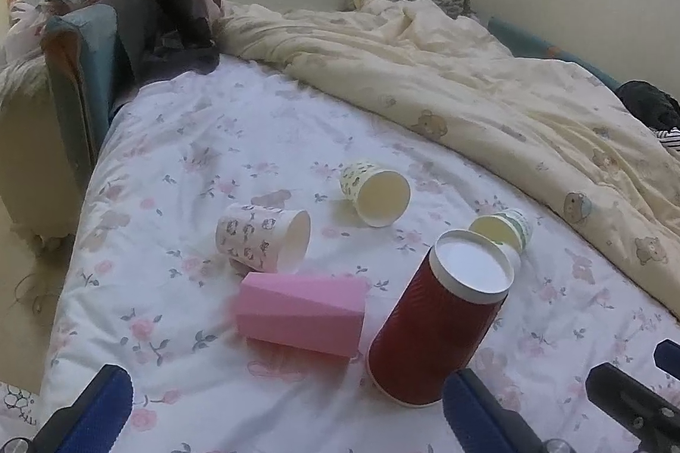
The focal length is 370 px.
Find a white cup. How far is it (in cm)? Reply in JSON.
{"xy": [378, 190], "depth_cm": 39.8}
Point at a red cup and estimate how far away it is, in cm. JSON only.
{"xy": [448, 308], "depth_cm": 20.8}
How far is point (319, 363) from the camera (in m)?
0.291
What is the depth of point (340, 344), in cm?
26.9
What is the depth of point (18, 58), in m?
0.575
